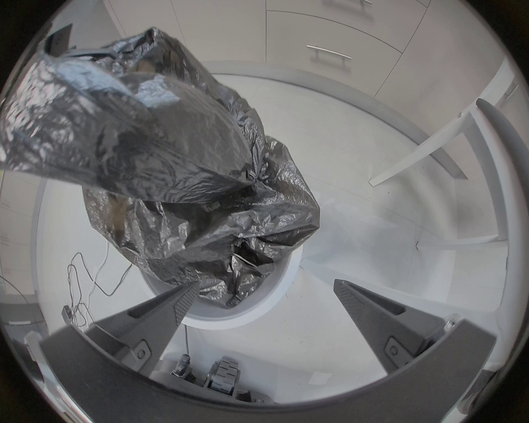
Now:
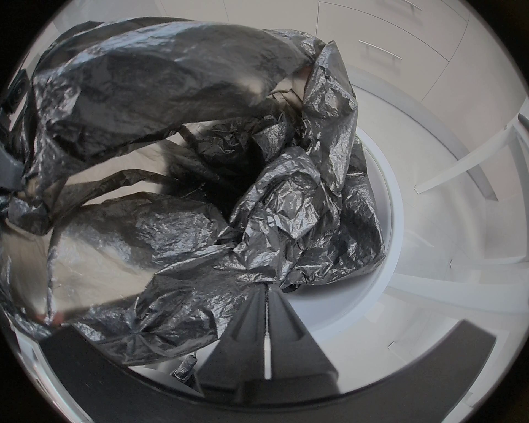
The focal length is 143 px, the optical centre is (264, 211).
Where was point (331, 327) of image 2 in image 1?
[252, 313]
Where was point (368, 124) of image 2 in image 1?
[320, 126]
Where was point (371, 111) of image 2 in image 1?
[324, 113]
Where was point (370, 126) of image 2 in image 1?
[322, 129]
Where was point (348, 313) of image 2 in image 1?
[263, 303]
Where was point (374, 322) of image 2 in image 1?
[341, 307]
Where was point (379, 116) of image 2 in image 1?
[332, 116]
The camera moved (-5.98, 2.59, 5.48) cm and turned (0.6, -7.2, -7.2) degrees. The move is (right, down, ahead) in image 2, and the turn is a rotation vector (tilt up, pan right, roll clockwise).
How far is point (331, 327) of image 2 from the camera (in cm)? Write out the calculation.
Match in image 1: (252, 313)
Lens distortion: too large to triangulate
Depth by eye ≈ 8.3 cm
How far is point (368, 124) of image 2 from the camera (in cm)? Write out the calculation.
Match in image 1: (320, 126)
Lens distortion: too large to triangulate
Depth by eye ≈ 38.0 cm
